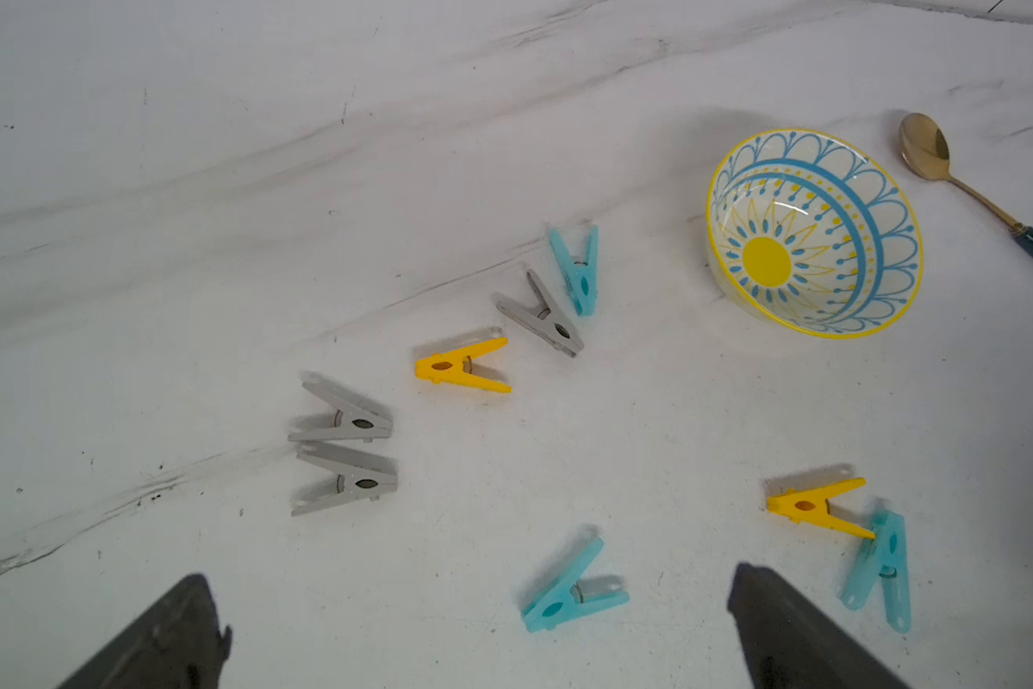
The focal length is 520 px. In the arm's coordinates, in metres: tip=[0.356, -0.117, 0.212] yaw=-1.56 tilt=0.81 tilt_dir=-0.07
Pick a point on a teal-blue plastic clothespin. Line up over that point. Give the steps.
Teal-blue plastic clothespin: pixel (881, 560)
Going straight down, the gripper lands at: (429, 523)
Gap right in the image ≈ 0.242 m
Gap up in the image ≈ -0.020 m
Image right, in the arm's axes = (cos(yaw), sin(yaw)) = (cos(-1.56), sin(-1.56)) = (0.011, -1.000)
Image up, in the arm's axes = (-sin(yaw), cos(yaw)) = (1.000, 0.011)
Move = gap right · image right + gap up · image up = 0.242 · (0.011, -1.000) + (-0.020) · (1.000, 0.011) = (-0.017, -0.242) m
New position = tip + move = (0.356, -0.117) + (-0.017, -0.242) = (0.339, -0.359) m
Length of the move = √((-0.017)² + (-0.242)²) = 0.243 m
Already lined up (within 0.02 m)? 0.243 ≥ 0.02, so no
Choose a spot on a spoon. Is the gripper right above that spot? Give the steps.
Spoon: pixel (922, 142)
Going straight down, the gripper lands at: (429, 523)
Gap right in the image ≈ 0.340 m
Gap up in the image ≈ 0.229 m
Image right, in the arm's axes = (cos(yaw), sin(yaw)) = (cos(-1.56), sin(-1.56)) = (0.011, -1.000)
Image up, in the arm's axes = (-sin(yaw), cos(yaw)) = (1.000, 0.011)
Move = gap right · image right + gap up · image up = 0.340 · (0.011, -1.000) + 0.229 · (1.000, 0.011) = (0.233, -0.337) m
New position = tip + move = (0.356, -0.117) + (0.233, -0.337) = (0.589, -0.454) m
Length of the move = √(0.233² + (-0.337)²) = 0.410 m
Lined up (within 0.02 m)? 0.410 ≥ 0.02, so no
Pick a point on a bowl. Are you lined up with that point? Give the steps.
Bowl: pixel (813, 229)
Going straight down, the gripper lands at: (429, 523)
Gap right in the image ≈ 0.242 m
Gap up in the image ≈ 0.161 m
Image right, in the arm's axes = (cos(yaw), sin(yaw)) = (cos(-1.56), sin(-1.56)) = (0.011, -1.000)
Image up, in the arm's axes = (-sin(yaw), cos(yaw)) = (1.000, 0.011)
Move = gap right · image right + gap up · image up = 0.242 · (0.011, -1.000) + 0.161 · (1.000, 0.011) = (0.164, -0.240) m
New position = tip + move = (0.356, -0.117) + (0.164, -0.240) = (0.520, -0.357) m
Length of the move = √(0.164² + (-0.240)²) = 0.291 m
Lined up (within 0.02 m)? 0.291 ≥ 0.02, so no
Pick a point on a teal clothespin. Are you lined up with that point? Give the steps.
Teal clothespin: pixel (580, 271)
Going straight down, the gripper lands at: (429, 523)
Gap right in the image ≈ 0.091 m
Gap up in the image ≈ 0.135 m
Image right, in the arm's axes = (cos(yaw), sin(yaw)) = (cos(-1.56), sin(-1.56)) = (0.011, -1.000)
Image up, in the arm's axes = (-sin(yaw), cos(yaw)) = (1.000, 0.011)
Move = gap right · image right + gap up · image up = 0.091 · (0.011, -1.000) + 0.135 · (1.000, 0.011) = (0.136, -0.090) m
New position = tip + move = (0.356, -0.117) + (0.136, -0.090) = (0.492, -0.207) m
Length of the move = √(0.136² + (-0.090)²) = 0.163 m
Lined up (within 0.02 m)? 0.163 ≥ 0.02, so no
